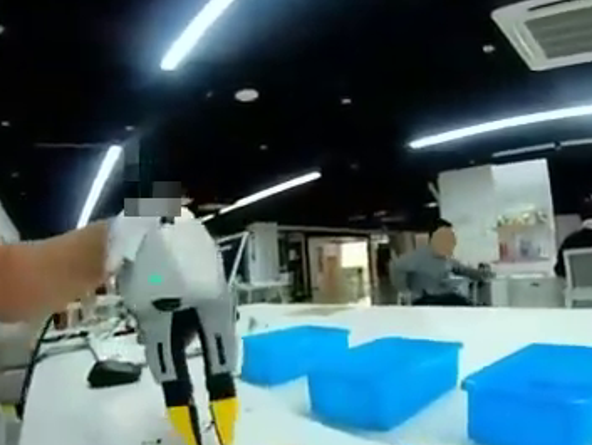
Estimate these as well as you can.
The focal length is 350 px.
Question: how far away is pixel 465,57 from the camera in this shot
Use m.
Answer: 2.47

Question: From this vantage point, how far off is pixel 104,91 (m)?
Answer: 2.93

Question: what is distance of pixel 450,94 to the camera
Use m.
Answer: 3.07

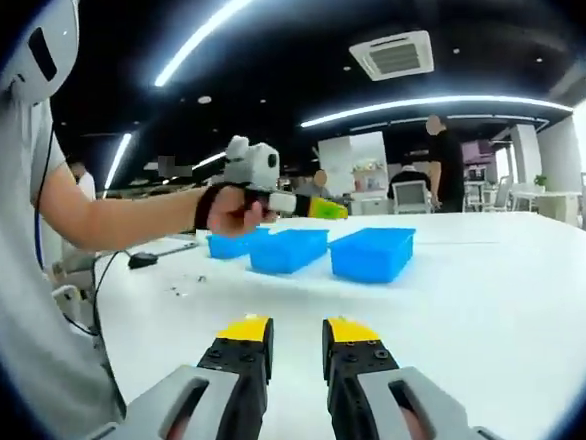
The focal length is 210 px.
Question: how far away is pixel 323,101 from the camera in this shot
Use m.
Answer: 3.22

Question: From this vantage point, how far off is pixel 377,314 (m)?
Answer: 0.21

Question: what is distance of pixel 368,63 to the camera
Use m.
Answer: 1.89

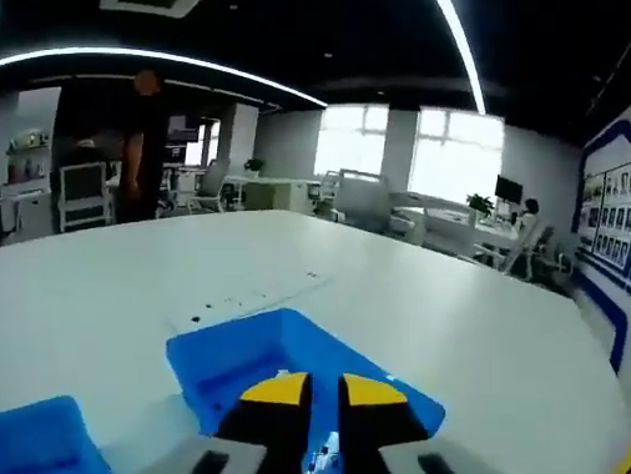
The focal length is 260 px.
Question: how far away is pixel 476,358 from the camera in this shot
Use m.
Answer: 0.26

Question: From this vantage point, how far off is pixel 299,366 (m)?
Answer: 0.22

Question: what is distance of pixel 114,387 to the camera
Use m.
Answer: 0.15

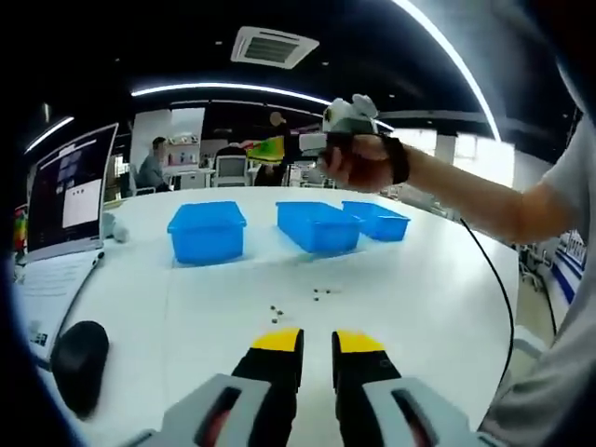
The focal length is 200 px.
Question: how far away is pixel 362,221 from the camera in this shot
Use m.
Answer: 0.35

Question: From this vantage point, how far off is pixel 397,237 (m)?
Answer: 0.45

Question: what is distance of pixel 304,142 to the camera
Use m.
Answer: 0.21

